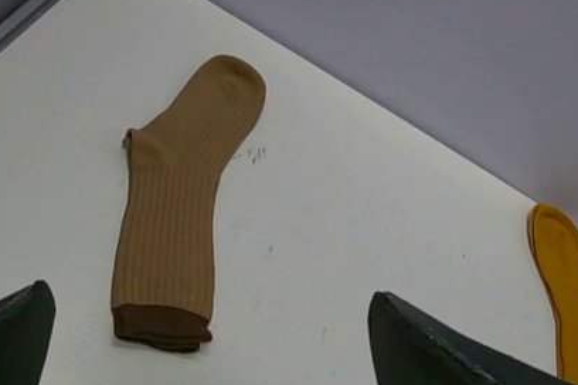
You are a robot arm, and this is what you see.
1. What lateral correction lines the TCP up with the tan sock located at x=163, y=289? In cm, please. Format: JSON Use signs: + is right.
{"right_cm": -4.8}
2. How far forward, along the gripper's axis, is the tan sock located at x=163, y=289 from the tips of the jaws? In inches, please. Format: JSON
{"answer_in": 6.2}
